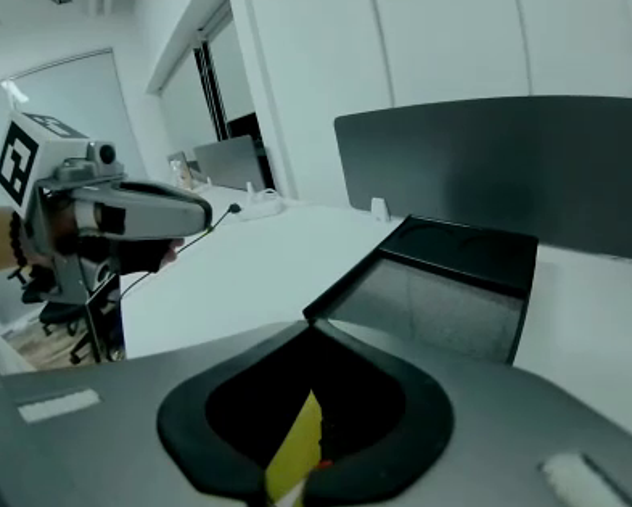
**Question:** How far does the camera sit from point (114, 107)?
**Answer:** 69.2 inches

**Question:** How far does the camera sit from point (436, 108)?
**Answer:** 13.2 inches

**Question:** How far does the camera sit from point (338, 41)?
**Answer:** 18.8 inches

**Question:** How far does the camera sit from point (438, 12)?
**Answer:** 12.0 inches

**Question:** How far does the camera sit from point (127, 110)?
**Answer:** 73.0 inches

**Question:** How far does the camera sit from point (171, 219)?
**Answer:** 6.2 inches

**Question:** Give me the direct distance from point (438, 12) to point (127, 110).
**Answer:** 113.7 inches

